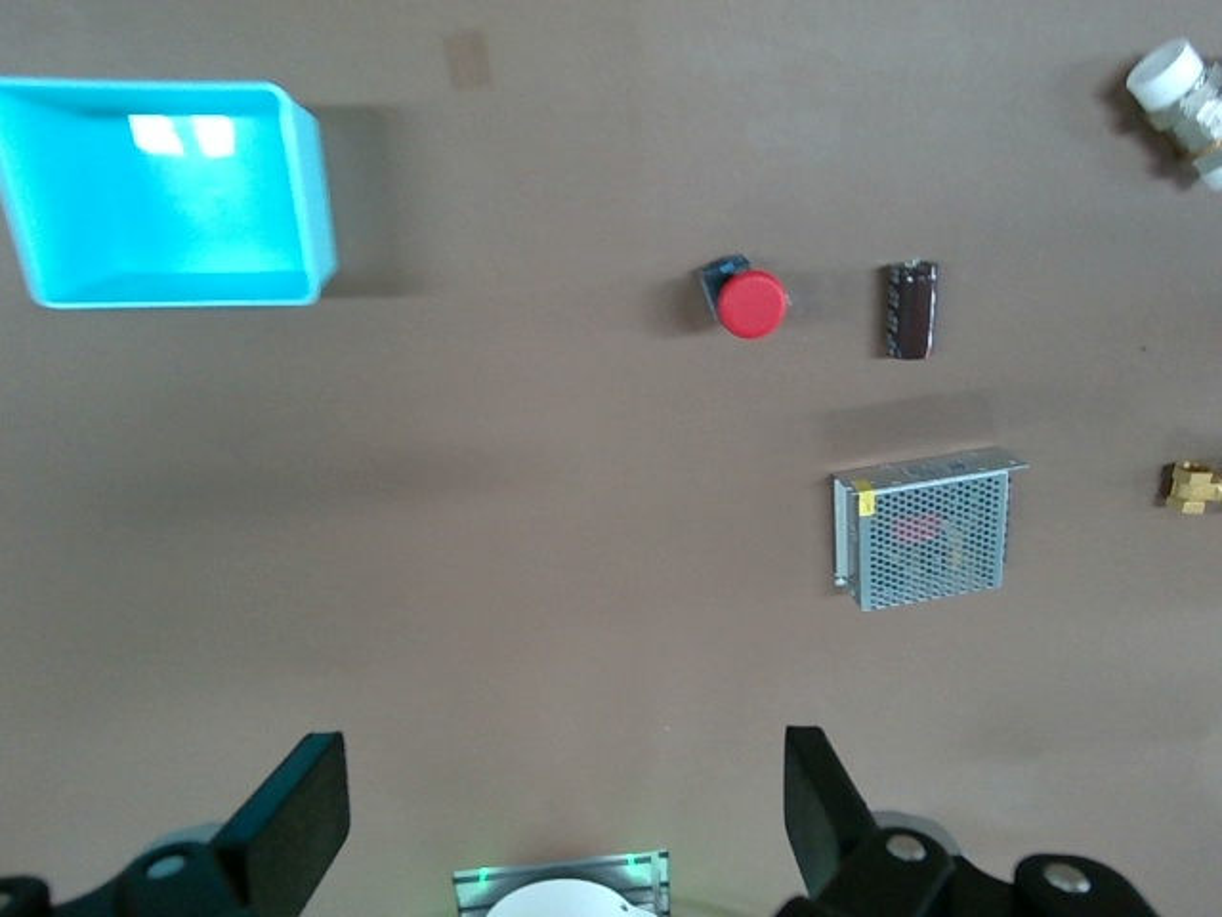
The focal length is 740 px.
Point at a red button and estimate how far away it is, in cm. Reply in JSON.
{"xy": [753, 300], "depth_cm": 41.5}
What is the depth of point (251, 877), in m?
0.112
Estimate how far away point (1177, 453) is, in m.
0.563
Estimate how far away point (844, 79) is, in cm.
44.6
